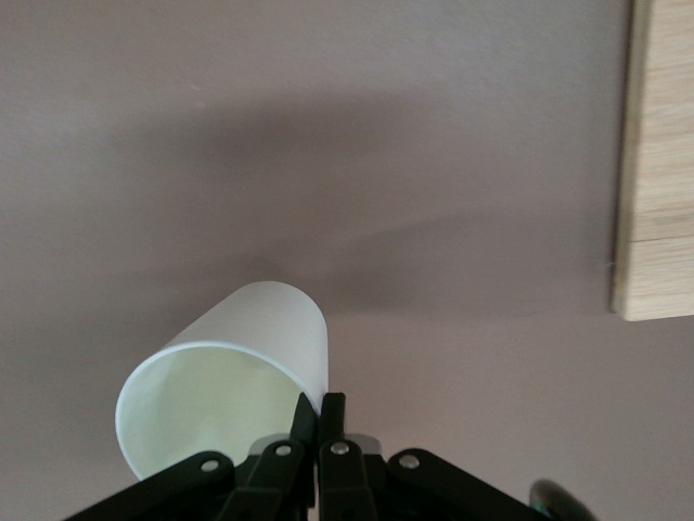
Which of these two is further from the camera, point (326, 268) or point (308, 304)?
point (326, 268)

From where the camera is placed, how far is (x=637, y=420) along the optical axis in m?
0.309

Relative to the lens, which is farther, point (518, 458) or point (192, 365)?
point (518, 458)

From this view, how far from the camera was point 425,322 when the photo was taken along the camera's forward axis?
0.938 feet

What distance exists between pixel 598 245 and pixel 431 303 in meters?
0.110

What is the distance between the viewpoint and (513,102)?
0.233 meters

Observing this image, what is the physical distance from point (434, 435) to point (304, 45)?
283 millimetres

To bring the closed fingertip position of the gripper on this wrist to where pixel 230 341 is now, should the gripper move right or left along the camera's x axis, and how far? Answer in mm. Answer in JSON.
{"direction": "left", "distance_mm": 29}

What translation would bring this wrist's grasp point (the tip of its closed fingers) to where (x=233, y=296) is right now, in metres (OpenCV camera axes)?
(-0.045, -0.043, 0.037)

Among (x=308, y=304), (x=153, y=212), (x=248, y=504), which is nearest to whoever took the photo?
(x=248, y=504)

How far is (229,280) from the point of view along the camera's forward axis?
0.920 ft

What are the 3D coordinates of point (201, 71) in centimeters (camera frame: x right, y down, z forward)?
(-8.3, -10.7, 23.4)

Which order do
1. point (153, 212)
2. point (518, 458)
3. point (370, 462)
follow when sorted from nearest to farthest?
point (370, 462)
point (153, 212)
point (518, 458)

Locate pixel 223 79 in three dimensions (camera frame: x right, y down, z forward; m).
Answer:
(-0.071, -0.103, 0.235)

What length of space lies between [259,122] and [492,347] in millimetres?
212

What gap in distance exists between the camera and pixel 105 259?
279 millimetres

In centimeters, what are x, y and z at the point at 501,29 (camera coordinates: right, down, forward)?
(8.0, -12.3, 22.0)

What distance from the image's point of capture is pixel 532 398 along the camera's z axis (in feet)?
1.002

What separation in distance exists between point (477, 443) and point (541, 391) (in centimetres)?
6.5

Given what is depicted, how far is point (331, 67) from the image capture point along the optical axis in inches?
9.07

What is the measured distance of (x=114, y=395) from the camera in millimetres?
321

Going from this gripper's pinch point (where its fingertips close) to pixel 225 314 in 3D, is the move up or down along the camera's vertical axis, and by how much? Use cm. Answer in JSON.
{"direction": "up", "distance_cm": 3.9}

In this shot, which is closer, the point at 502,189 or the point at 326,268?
the point at 502,189

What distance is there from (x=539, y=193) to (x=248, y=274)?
0.189 m

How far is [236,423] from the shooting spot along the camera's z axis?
193 mm

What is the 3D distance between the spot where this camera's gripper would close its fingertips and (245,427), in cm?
5.0

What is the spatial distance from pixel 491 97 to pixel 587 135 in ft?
0.196
